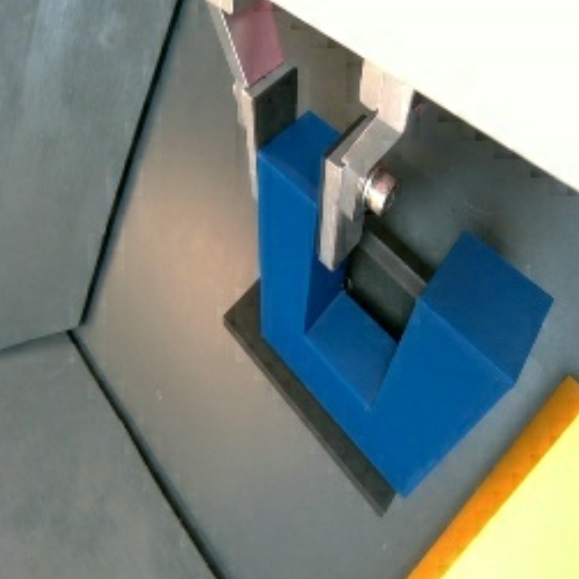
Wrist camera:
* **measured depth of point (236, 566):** 27 centimetres
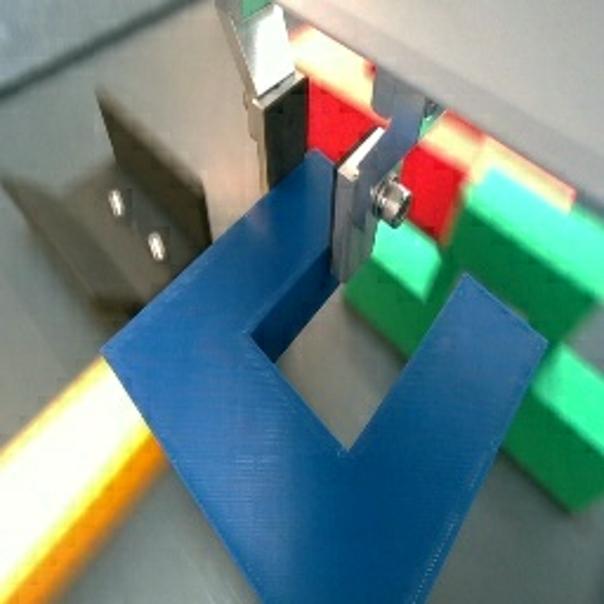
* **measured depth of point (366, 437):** 11 centimetres
